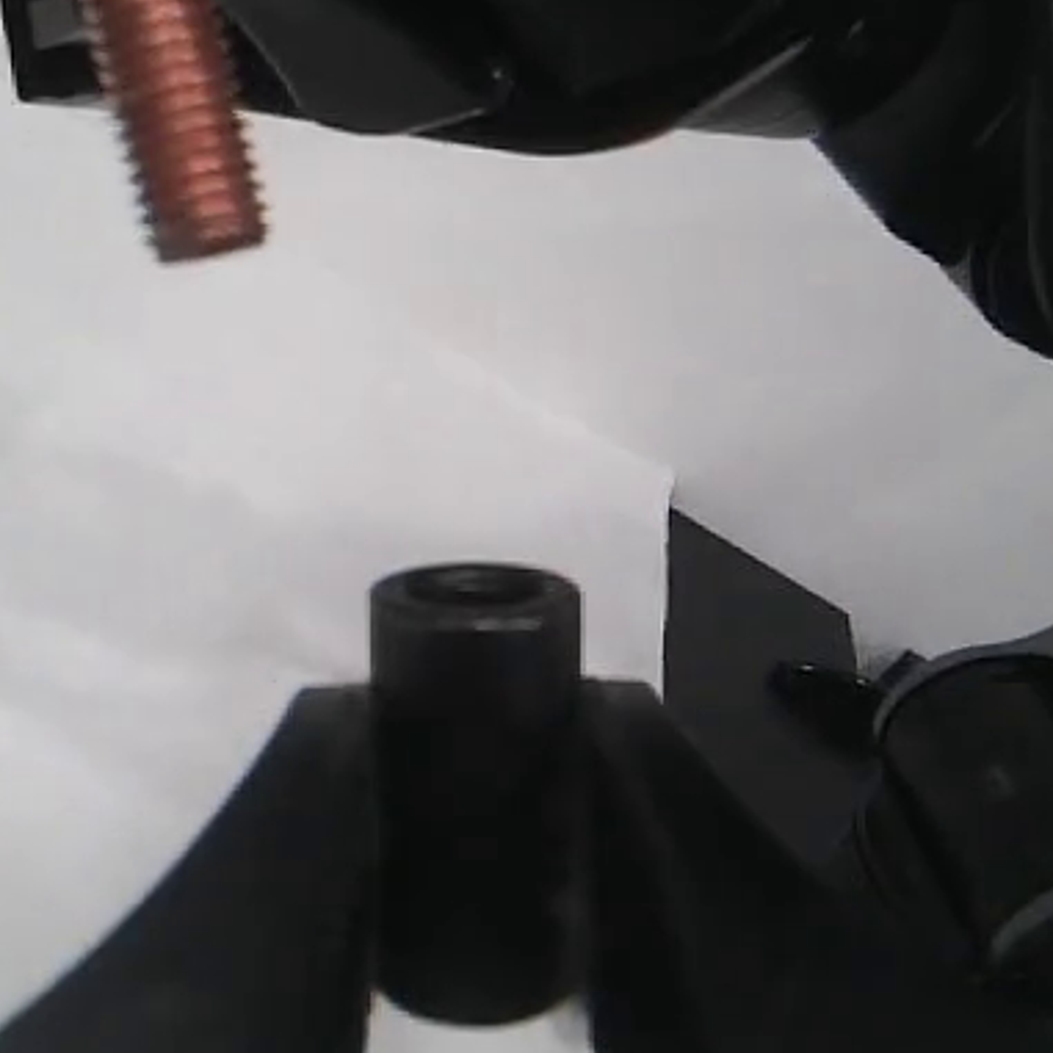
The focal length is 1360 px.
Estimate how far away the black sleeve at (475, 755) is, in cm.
11.2
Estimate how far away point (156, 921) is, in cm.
8.0
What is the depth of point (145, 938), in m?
0.078
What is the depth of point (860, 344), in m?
0.652
